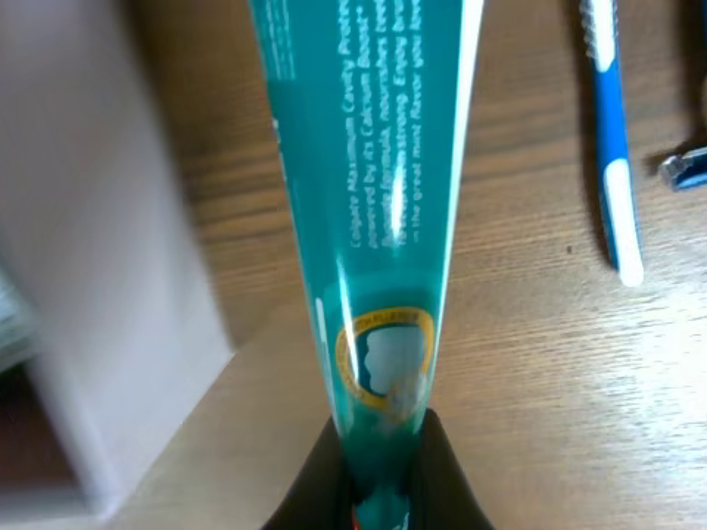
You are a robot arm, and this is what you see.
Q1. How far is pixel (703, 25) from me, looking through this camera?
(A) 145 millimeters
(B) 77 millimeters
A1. (A)

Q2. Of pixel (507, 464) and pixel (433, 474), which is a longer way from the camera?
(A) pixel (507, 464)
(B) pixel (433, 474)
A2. (A)

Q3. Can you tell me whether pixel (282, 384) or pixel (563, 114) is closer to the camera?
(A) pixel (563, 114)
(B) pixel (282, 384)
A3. (A)

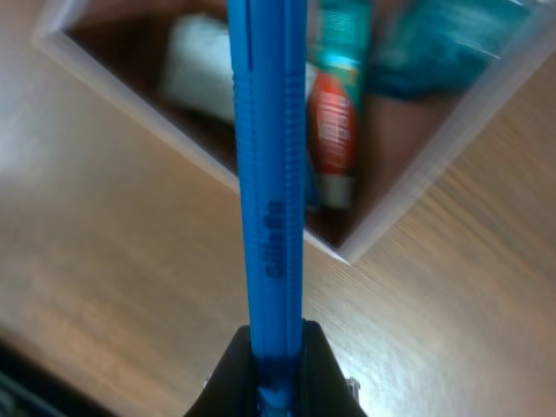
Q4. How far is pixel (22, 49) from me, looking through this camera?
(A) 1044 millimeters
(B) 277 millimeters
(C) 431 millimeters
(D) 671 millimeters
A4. (B)

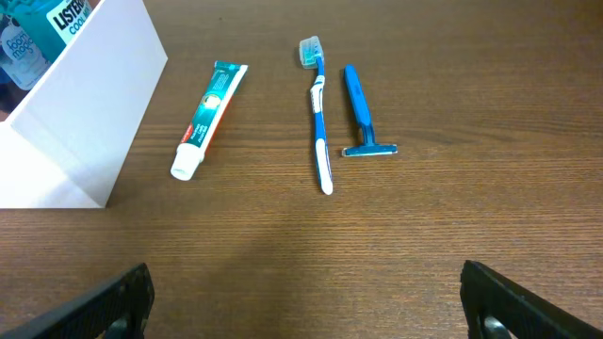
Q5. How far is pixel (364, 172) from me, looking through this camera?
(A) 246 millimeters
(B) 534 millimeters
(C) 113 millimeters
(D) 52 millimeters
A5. (A)

